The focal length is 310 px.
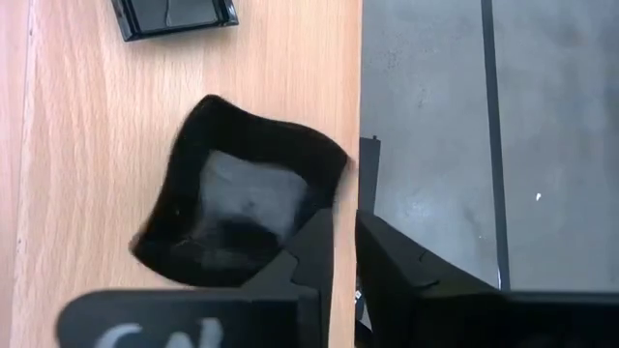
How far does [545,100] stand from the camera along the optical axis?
160.3cm

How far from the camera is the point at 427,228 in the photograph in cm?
136.4

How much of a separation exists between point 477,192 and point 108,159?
1.560m

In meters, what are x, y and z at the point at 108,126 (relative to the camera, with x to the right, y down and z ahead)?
(-0.121, -0.030, 0.189)

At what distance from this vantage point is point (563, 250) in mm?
1662

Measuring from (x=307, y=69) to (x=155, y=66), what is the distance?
0.332ft

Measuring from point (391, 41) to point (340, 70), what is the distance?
47.08 inches

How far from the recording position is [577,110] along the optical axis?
1.688m

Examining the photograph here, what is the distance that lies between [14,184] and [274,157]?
0.487 feet

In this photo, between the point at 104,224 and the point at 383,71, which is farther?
the point at 383,71

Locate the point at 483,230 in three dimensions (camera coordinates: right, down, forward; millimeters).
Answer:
(818, 258, 1471)

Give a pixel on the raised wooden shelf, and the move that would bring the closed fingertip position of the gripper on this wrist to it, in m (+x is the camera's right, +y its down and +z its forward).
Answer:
(78, 126), offset (-0.146, -0.048, 0.075)

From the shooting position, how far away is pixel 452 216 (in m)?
1.407

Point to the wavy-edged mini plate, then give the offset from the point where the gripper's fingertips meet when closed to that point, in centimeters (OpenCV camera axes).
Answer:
[242,209], offset (-5.5, 0.4, 10.2)

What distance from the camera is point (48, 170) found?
0.180 meters

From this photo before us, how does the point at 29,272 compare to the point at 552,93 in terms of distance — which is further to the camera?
the point at 552,93

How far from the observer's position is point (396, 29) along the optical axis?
129.6 cm

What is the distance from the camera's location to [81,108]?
0.606 ft
